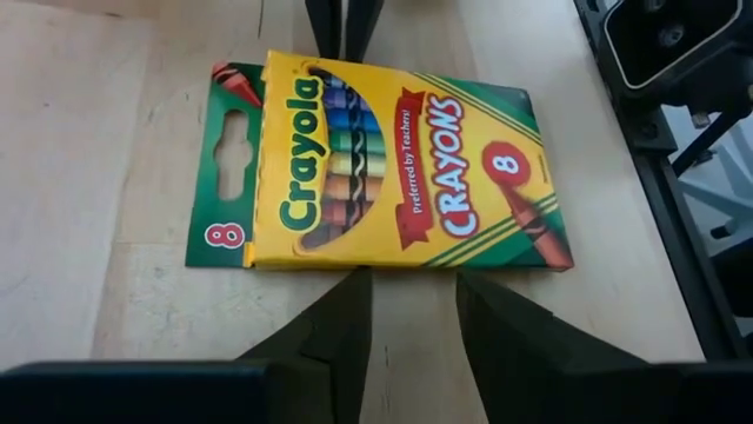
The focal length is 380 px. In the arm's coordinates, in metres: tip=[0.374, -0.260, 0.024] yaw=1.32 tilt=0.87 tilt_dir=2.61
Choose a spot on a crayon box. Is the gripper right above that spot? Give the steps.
Crayon box: at (404, 183)
Spot straight below the gripper: (407, 288)
Gap right in the image ≈ -0.005 m
Gap up in the image ≈ 0.028 m
Image right, in the arm's axes = (cos(yaw), sin(yaw)) = (cos(1.32), sin(1.32)) = (0.248, 0.969)
Image up, in the arm's axes = (-sin(yaw), cos(yaw)) = (-0.969, 0.248)
Move = gap right * image right + gap up * image up = -0.005 * (0.248, 0.969) + 0.028 * (-0.969, 0.248) = (-0.028, 0.002) m
New position = tip + move = (0.374, -0.260) + (-0.028, 0.002) = (0.346, -0.258) m
Distance to move = sqrt((-0.028)^2 + 0.002^2) = 0.028 m
Lined up (within 0.02 m)? 0.028 >= 0.02, so no
